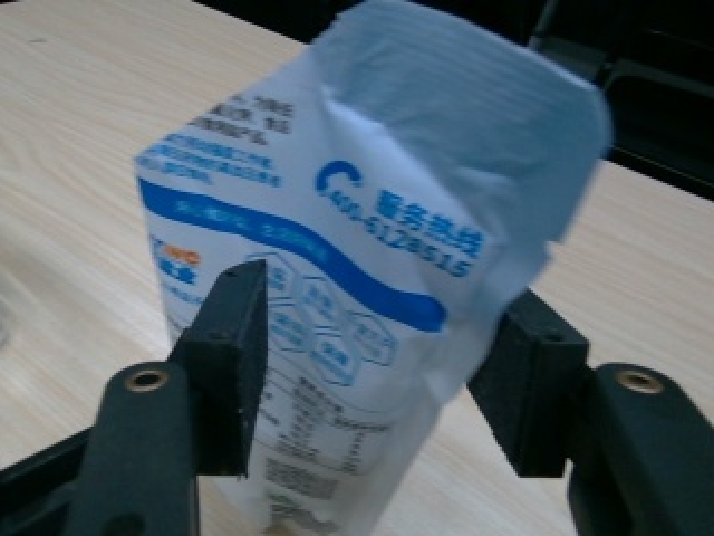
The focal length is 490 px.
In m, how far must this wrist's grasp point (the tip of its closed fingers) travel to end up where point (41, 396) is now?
0.187

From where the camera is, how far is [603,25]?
139.4cm

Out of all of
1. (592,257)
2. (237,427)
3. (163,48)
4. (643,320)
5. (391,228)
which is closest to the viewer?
(237,427)

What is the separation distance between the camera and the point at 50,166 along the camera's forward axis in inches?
12.99

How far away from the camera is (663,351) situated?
309 mm

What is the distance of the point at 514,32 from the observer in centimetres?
172.3

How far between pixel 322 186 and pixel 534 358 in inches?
1.97

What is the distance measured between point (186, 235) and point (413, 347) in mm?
62

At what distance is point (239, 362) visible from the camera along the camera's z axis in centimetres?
6.9

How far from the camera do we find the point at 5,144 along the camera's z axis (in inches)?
13.38

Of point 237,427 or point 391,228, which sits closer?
point 237,427

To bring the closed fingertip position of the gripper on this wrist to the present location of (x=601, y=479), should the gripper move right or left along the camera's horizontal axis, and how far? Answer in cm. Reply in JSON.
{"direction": "right", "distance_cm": 3.3}

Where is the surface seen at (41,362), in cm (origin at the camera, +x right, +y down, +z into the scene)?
(-15.6, 4.7, 22.6)

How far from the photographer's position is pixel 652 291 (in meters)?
0.349

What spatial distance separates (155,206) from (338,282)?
50 millimetres

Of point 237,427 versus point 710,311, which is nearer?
point 237,427

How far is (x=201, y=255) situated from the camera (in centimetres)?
11.8

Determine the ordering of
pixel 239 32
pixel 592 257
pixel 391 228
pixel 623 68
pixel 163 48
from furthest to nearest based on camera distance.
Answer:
pixel 623 68, pixel 239 32, pixel 163 48, pixel 592 257, pixel 391 228

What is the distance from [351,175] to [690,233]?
418 millimetres

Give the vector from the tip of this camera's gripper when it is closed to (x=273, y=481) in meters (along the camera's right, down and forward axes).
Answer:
(-0.023, 0.054, 0.023)

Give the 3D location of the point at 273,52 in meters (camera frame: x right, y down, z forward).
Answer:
(-0.093, -0.239, 0.530)

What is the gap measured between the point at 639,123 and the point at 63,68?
1112mm

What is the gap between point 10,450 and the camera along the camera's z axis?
7.71 inches

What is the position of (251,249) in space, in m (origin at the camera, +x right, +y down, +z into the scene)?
(-0.023, -0.004, 0.102)

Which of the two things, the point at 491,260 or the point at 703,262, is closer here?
the point at 491,260

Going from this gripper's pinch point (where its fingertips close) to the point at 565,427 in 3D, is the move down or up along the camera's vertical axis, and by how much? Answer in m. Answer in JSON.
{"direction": "down", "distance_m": 0.018}

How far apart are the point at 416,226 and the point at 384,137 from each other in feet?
0.056
